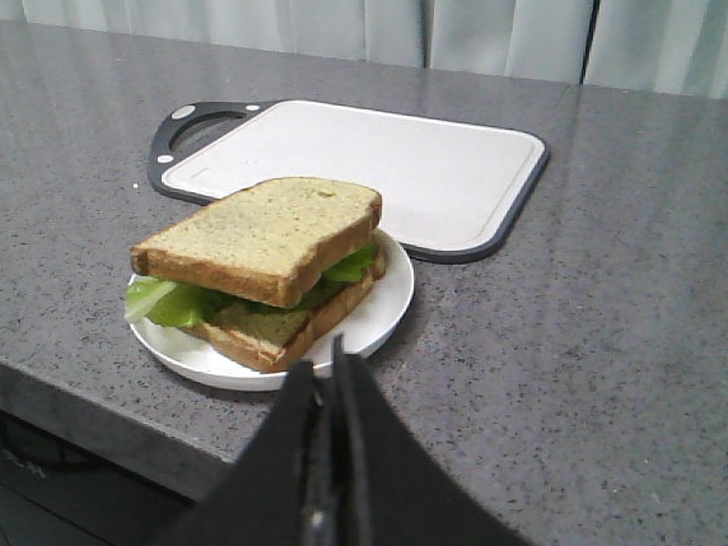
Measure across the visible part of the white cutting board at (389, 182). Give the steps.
Real span ≈ 34.8 cm
Opposite edges: (153, 149), (522, 202)
Span in the image = √((522 − 153)² + (202 − 149)²) = 373 px
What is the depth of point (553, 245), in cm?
45.6
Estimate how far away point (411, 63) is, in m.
0.834
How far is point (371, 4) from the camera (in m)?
0.819
